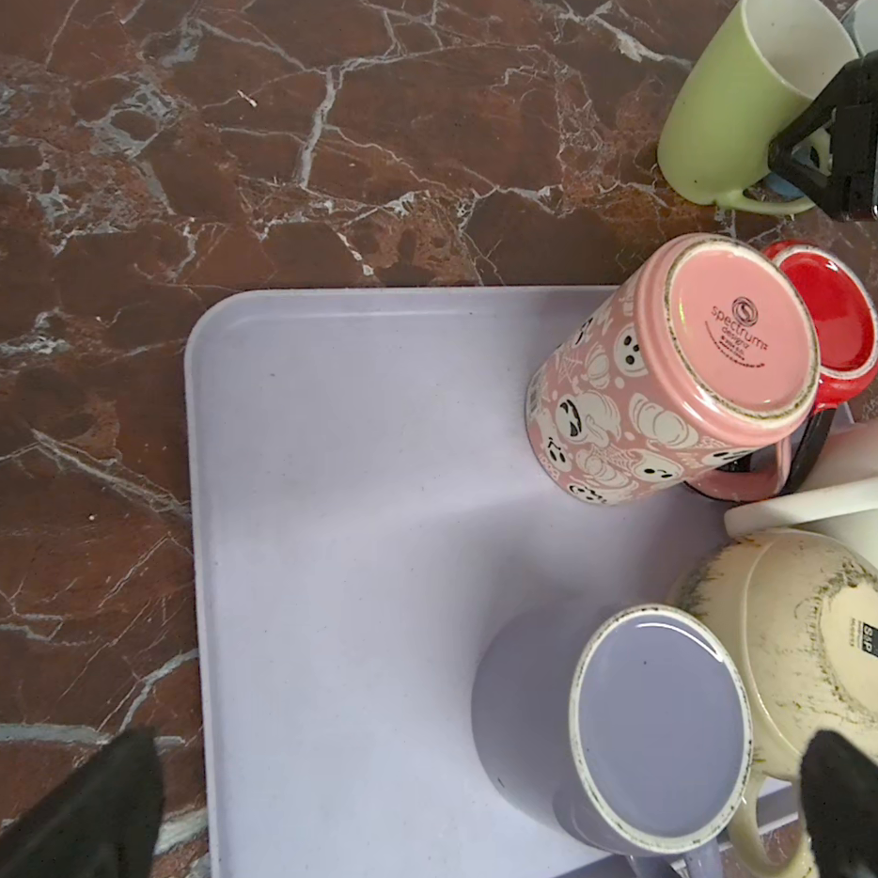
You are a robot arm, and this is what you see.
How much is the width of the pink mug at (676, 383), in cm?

7.9 cm

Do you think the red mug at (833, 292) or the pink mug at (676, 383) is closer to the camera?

the pink mug

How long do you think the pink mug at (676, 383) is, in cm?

13.4 cm

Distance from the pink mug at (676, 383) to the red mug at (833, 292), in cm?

14.7 cm

